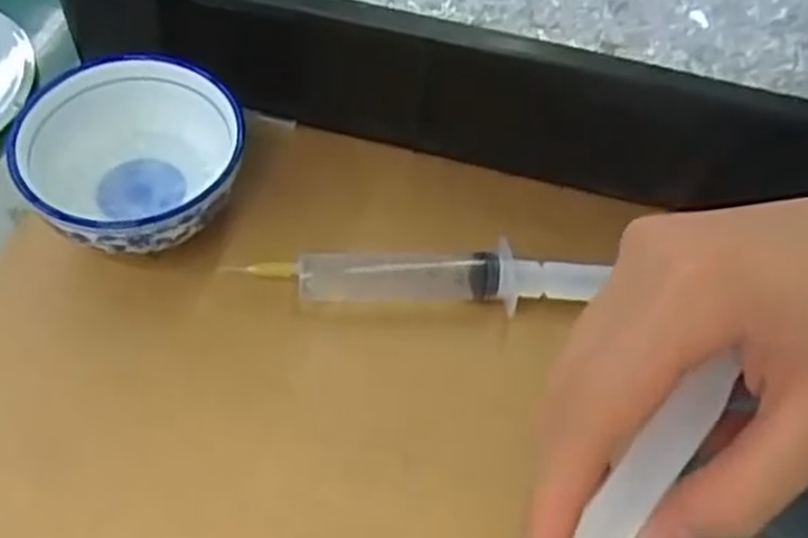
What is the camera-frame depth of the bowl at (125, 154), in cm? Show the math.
Edge pixels: (4, 153), (243, 153)
Real span across the line of sight ≈ 10.8 cm
Span in pixels = 243 − 4 = 239 px
Focal length ≈ 890 px
Depth = focal length × real span / span in pixels = 890 × 10.8 / 239 = 40.2 cm
